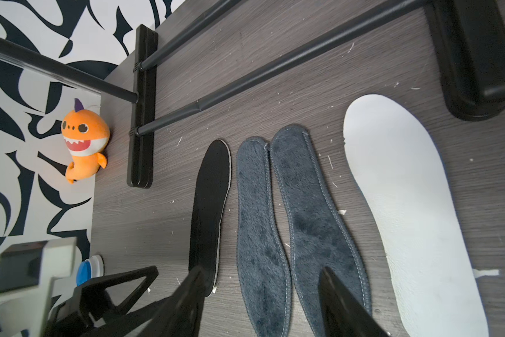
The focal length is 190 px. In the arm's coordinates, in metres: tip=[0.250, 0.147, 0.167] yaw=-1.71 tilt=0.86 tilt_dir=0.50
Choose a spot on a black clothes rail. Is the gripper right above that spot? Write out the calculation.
Black clothes rail: at (476, 60)
Going straight down, the gripper lands at: (341, 236)
Gap right in the image: about 0.115 m
Gap up in the image: about 0.134 m
Image right, in the arm's axes = (cos(yaw), sin(yaw)) = (cos(-1.71), sin(-1.71)) = (-0.139, -0.990)
Image up, in the arm's axes = (-sin(yaw), cos(yaw)) = (0.990, -0.139)
Move = gap right * image right + gap up * image up = 0.115 * (-0.139, -0.990) + 0.134 * (0.990, -0.139) = (0.117, -0.132) m
Goal = tip + move = (0.250, 0.147) + (0.117, -0.132) = (0.367, 0.015) m
Length of the move = sqrt(0.117^2 + (-0.132)^2) = 0.176 m
Lined up (within 0.02 m)? 0.176 >= 0.02, so no
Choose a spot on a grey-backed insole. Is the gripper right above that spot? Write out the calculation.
Grey-backed insole: at (264, 273)
Going straight down, the gripper lands at: (341, 236)
Gap right in the image: about -0.102 m
Gap up in the image: about -0.053 m
Image right, in the arm's axes = (cos(yaw), sin(yaw)) = (cos(-1.71), sin(-1.71)) = (-0.139, -0.990)
Image up, in the arm's axes = (-sin(yaw), cos(yaw)) = (0.990, -0.139)
Move = gap right * image right + gap up * image up = -0.102 * (-0.139, -0.990) + (-0.053) * (0.990, -0.139) = (-0.038, 0.108) m
Goal = tip + move = (0.250, 0.147) + (-0.038, 0.108) = (0.212, 0.255) m
Length of the move = sqrt((-0.038)^2 + 0.108^2) = 0.114 m
Lined up (within 0.02 m)? 0.114 >= 0.02, so no
